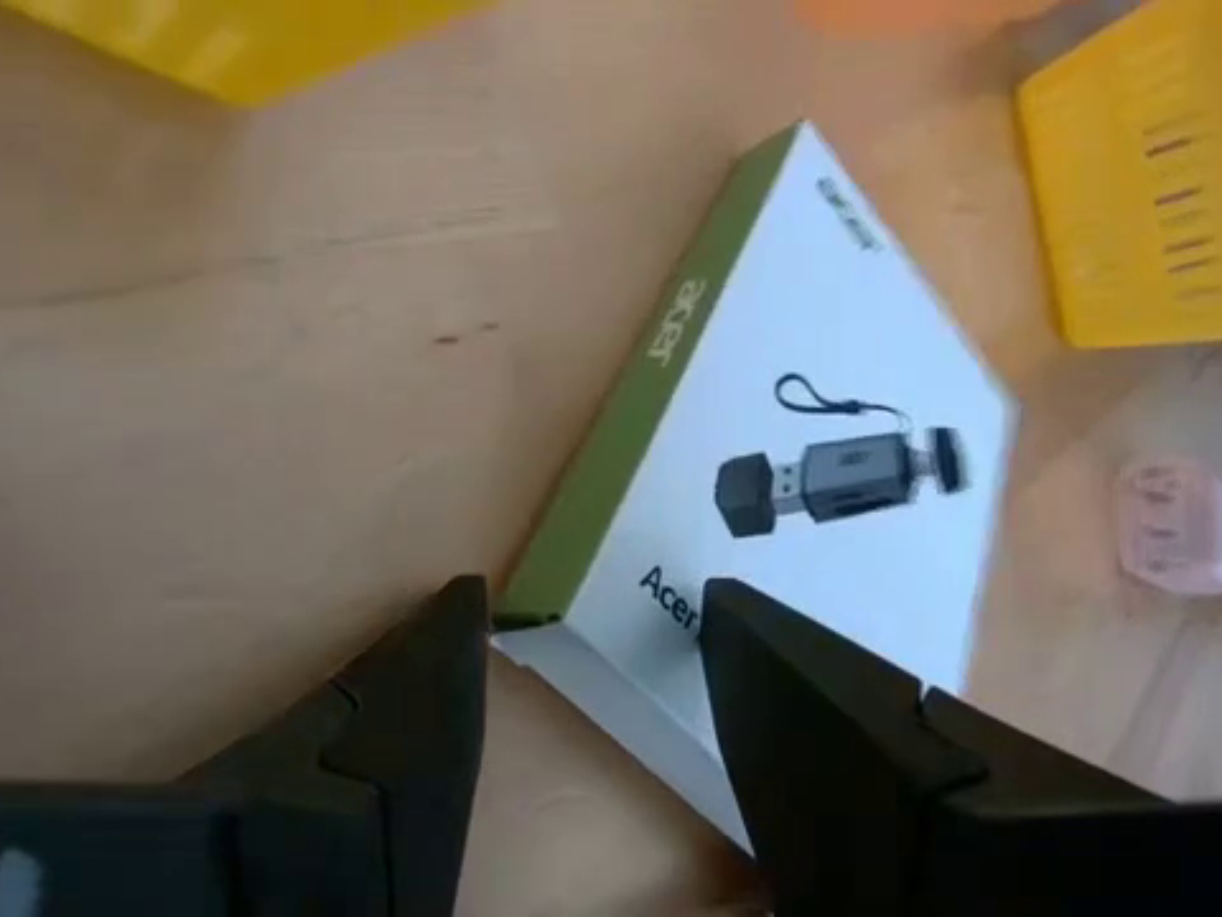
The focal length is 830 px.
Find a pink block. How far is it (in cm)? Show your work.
Pixel: (1179, 526)
Opposite edges: (1182, 459), (1182, 594)
Size in pixels = 594 - 459 = 135 px
True size: about 4.8 cm
Distance = focal length * true size / size in pixels = 830 * 4.8 / 135 = 29.5 cm
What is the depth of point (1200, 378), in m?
0.397
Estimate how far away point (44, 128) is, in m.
0.084
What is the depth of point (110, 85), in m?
0.089
